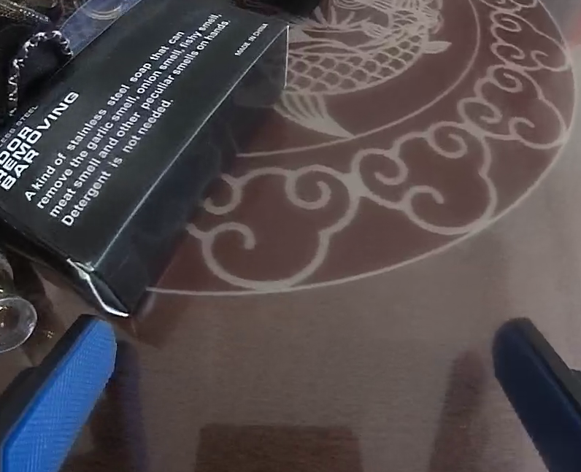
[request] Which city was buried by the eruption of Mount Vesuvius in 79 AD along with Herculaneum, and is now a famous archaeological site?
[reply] The city was Pompeii.
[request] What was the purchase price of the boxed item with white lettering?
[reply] The photo cannot show its price.
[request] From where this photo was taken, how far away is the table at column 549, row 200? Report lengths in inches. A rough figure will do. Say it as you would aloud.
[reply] Six inches.
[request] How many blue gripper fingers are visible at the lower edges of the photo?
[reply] Two gripper fingers are visible.
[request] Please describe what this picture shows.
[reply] The picture shows a dark box with white printed text lying on a brown surface decorated with pale swirls and a scaly figure, with other items at the left and two gripper fingers at the lower edges.
